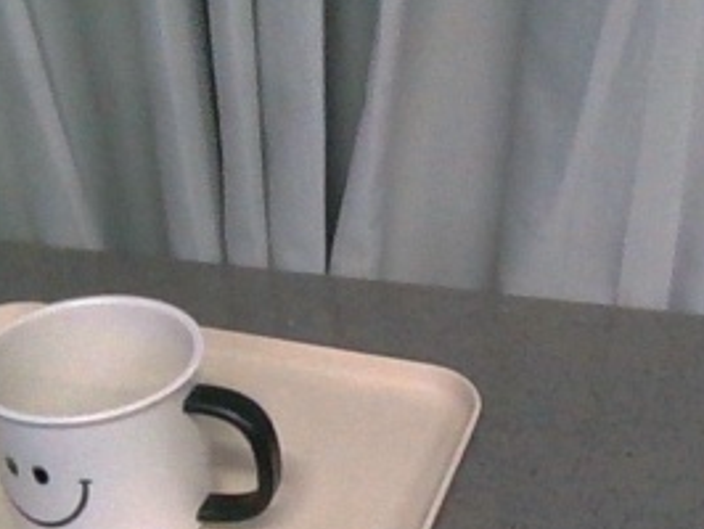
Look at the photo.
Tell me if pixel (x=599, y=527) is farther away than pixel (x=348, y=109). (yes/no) No
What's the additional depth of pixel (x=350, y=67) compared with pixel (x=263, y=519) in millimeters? 149 millimeters
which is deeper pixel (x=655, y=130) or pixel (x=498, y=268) Pixel (x=498, y=268)
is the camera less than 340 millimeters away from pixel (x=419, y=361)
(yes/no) No
